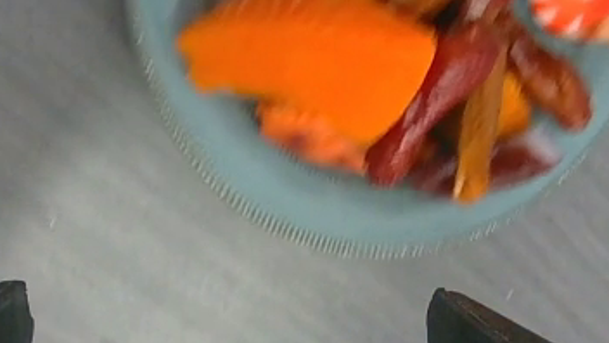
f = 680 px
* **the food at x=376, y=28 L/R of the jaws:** Right.
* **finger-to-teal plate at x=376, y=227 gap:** 14.4cm.
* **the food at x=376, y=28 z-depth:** 20.2cm.
